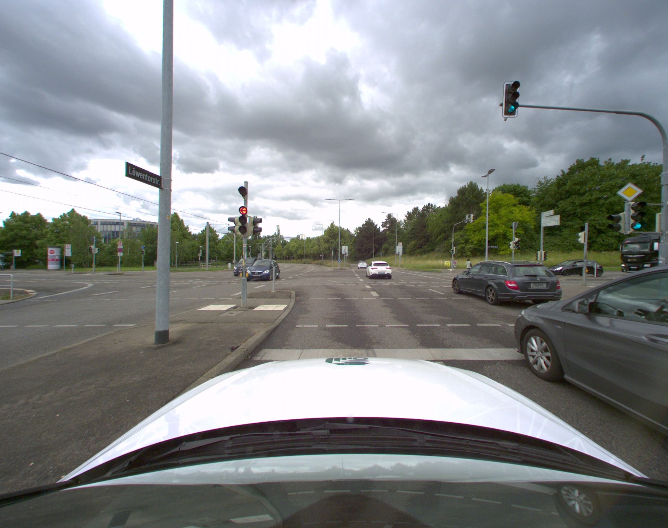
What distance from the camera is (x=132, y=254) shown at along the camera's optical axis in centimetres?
4662

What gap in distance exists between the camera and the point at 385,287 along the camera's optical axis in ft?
44.8

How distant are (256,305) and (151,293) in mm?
7358

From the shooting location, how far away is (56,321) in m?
7.00

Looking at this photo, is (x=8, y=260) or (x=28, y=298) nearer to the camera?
(x=28, y=298)

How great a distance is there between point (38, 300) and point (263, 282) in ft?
32.9

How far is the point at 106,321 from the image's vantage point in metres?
6.89

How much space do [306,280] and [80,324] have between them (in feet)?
43.7

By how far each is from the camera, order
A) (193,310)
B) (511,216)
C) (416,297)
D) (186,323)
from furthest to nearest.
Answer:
(511,216), (416,297), (193,310), (186,323)

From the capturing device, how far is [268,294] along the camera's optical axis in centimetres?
1084

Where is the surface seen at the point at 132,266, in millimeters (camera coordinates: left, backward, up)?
(35196, -47185, -425)

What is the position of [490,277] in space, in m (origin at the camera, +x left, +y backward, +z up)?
(-5.24, -8.57, -0.46)

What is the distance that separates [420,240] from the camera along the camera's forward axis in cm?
7111

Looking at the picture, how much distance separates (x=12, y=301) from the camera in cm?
1050

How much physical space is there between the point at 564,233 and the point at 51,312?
58773 mm

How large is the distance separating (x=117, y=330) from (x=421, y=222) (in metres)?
72.5

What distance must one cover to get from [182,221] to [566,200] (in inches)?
3156

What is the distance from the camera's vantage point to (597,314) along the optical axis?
7.63 feet

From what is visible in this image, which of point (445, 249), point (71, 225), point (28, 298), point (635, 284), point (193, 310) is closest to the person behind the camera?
point (635, 284)

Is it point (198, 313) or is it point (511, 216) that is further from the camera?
point (511, 216)

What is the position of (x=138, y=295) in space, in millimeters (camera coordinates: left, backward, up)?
(8779, -12140, -1385)

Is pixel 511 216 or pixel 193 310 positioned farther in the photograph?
pixel 511 216

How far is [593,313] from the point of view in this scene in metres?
2.50
